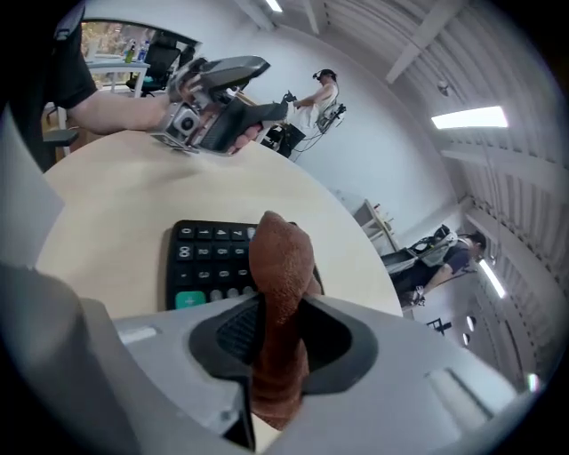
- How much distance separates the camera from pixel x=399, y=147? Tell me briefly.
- About 1.99 m.
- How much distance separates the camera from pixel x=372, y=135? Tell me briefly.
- About 2.09 m.
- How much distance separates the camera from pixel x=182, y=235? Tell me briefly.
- About 0.11 m.
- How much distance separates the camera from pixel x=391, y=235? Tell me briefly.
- About 2.10 m.
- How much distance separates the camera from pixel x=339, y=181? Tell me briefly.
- About 2.82 m.
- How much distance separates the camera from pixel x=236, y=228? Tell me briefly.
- About 0.14 m.
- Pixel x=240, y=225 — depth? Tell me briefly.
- 0.15 m.
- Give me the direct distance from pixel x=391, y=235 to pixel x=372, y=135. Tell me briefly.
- About 1.99 m apart.
